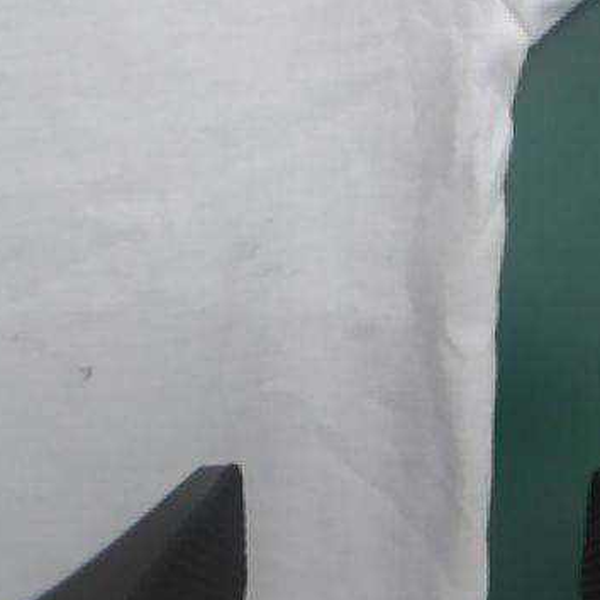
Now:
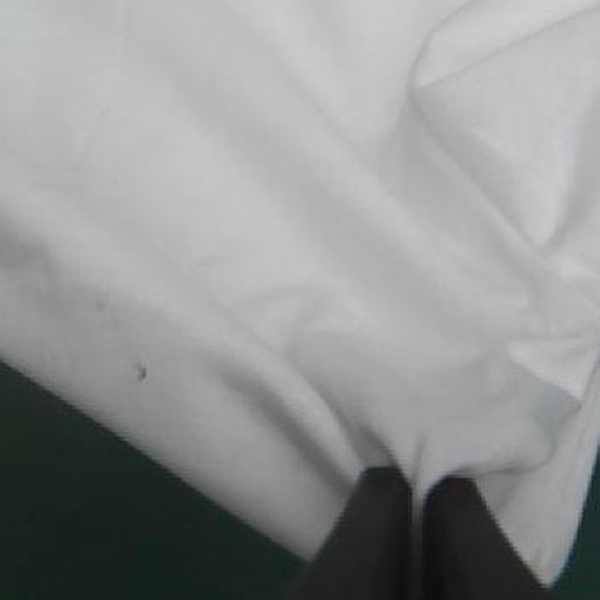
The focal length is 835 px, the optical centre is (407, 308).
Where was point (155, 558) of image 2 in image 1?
out of view
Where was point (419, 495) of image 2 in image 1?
on the gripper
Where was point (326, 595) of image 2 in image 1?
on the gripper
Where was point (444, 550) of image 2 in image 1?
on the gripper
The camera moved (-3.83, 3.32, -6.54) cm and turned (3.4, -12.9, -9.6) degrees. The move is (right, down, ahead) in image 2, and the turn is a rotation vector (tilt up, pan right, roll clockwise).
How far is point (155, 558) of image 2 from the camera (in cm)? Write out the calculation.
Same point in image 1: out of view, so can't triangulate
Depth ≈ 27.0 cm
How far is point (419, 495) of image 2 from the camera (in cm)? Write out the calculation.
Same point in image 1: it moves with the camera, so can't triangulate
Depth ≈ 10.9 cm
